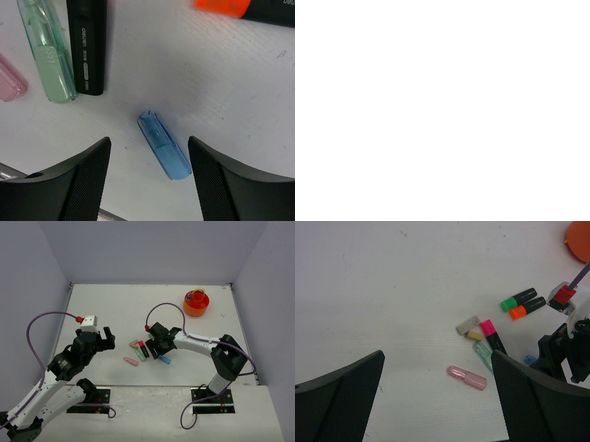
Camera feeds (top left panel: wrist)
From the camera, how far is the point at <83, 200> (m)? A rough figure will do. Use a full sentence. The camera sees the point at <83, 200> at a depth of 0.09 m.
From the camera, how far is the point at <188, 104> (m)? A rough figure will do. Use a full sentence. The camera sees the point at <188, 104> at a depth of 0.16 m.
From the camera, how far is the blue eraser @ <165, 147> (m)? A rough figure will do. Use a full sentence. The camera sees the blue eraser @ <165, 147> at a depth of 0.17 m.
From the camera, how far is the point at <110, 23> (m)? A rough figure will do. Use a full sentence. The camera sees the point at <110, 23> at a depth of 0.13 m.
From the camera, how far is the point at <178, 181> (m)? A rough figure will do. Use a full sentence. The camera sees the point at <178, 181> at a depth of 0.21 m.
